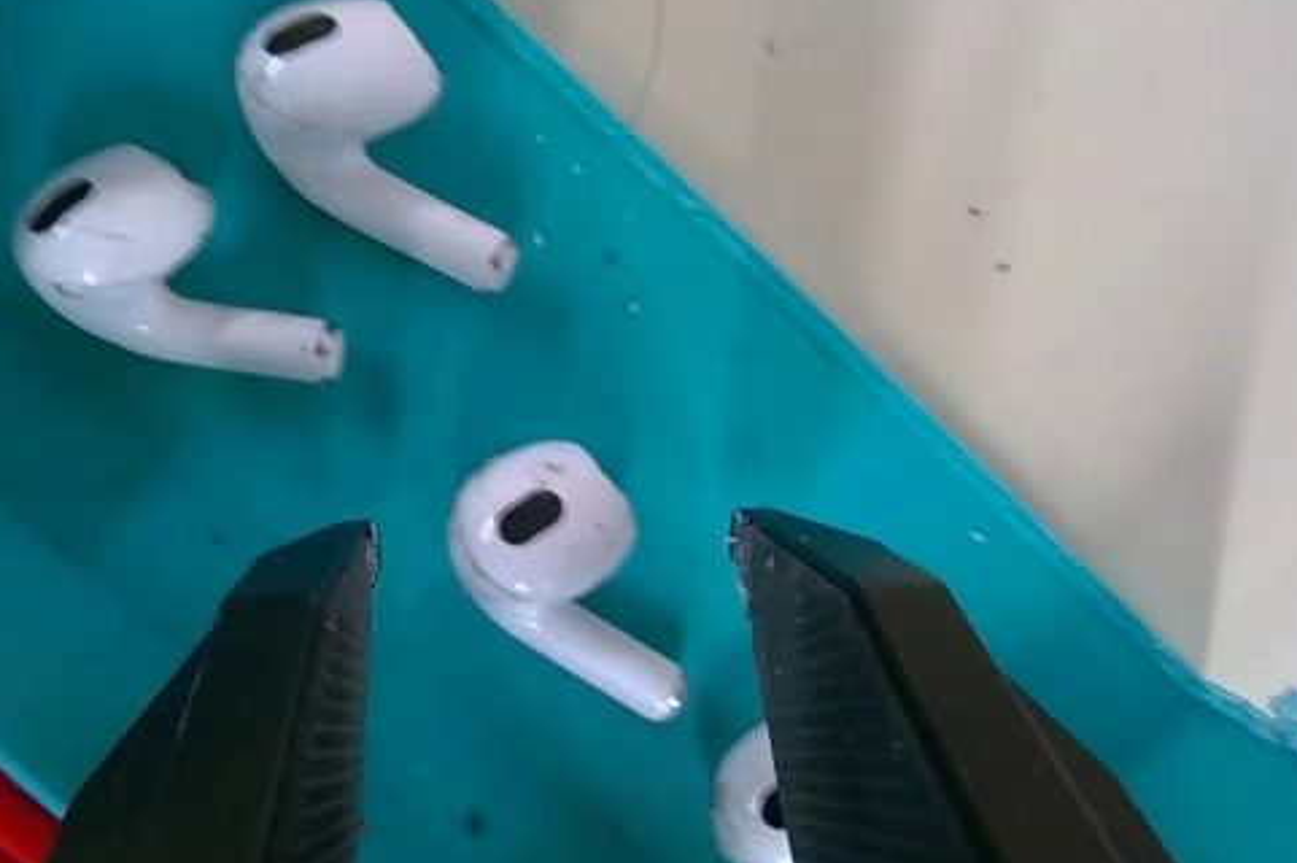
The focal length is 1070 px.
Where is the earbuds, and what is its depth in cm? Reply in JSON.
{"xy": [554, 556], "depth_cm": 10.8}
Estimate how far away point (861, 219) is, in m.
0.127
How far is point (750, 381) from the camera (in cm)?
12.5
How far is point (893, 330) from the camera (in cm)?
12.7
